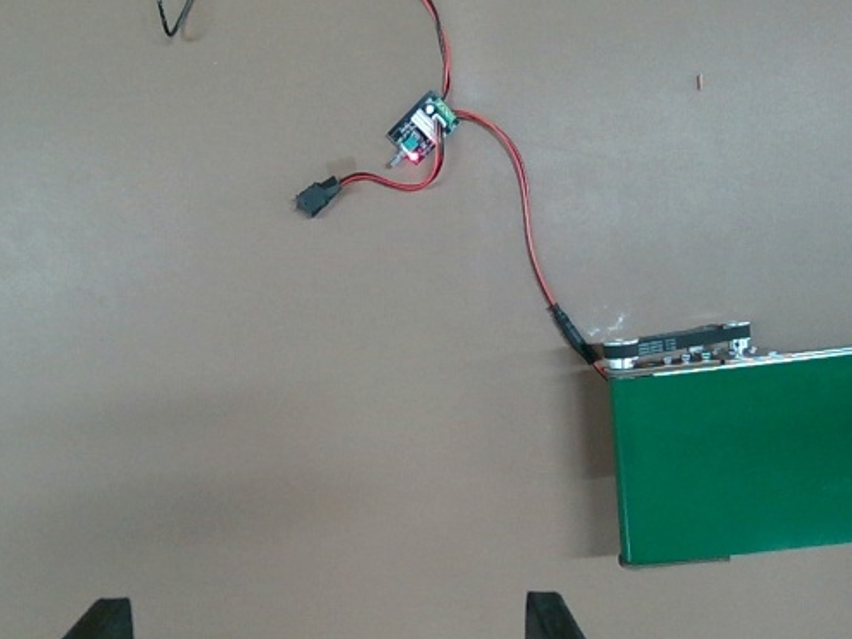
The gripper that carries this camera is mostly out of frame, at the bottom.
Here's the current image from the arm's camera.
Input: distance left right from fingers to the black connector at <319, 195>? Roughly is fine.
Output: 0.04 metres to the left.
